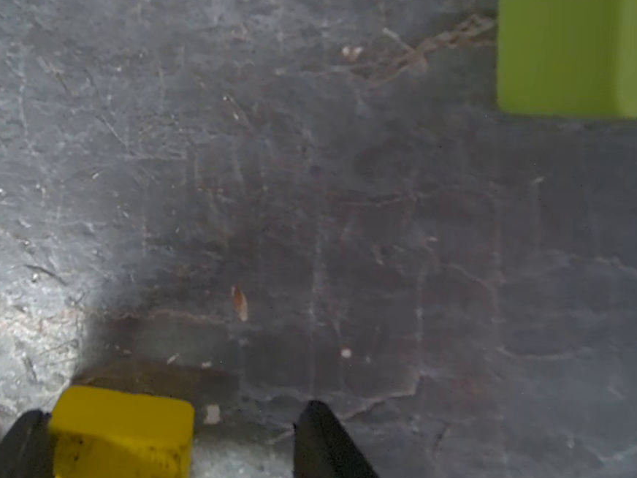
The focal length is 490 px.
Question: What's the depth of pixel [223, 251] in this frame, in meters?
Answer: 0.106 m

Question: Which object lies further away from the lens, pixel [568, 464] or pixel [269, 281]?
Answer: Pixel [568, 464]

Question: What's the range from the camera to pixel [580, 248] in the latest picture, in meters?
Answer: 0.119 m

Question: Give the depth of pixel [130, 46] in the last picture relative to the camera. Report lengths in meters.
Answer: 0.092 m

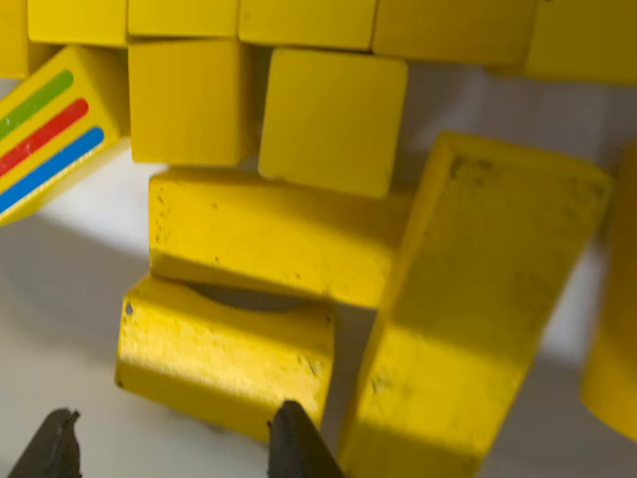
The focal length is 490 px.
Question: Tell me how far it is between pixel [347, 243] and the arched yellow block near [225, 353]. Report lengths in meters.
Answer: 0.044 m

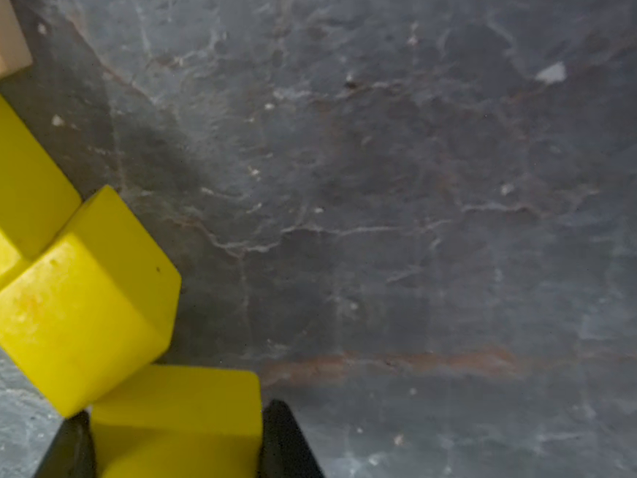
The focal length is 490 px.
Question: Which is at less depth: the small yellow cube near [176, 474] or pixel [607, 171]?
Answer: The small yellow cube near [176, 474]

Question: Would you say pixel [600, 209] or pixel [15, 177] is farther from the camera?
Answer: Pixel [600, 209]

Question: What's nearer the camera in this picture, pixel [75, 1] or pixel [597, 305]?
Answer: Pixel [75, 1]

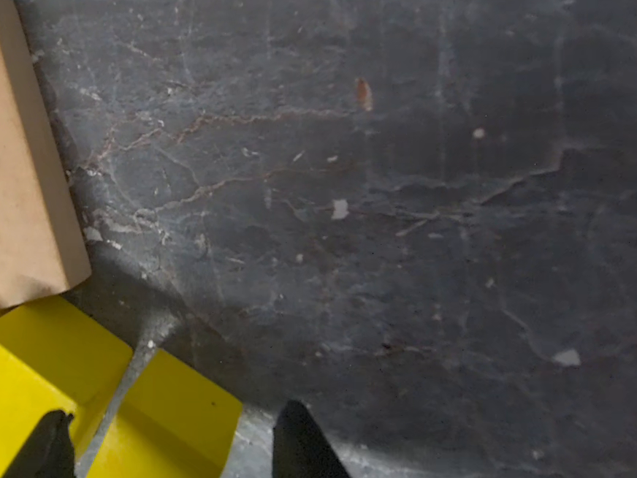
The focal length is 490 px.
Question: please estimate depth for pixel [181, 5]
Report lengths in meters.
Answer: 0.113 m

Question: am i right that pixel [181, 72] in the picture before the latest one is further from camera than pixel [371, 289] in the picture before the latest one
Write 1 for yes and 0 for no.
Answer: 0

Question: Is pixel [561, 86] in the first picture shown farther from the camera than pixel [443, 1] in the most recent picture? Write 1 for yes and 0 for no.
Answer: 0

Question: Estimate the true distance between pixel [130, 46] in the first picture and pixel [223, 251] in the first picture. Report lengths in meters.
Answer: 0.045 m

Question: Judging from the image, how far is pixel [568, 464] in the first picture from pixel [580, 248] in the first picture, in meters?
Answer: 0.043 m

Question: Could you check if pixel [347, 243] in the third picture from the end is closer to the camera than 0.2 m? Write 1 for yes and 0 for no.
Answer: 1

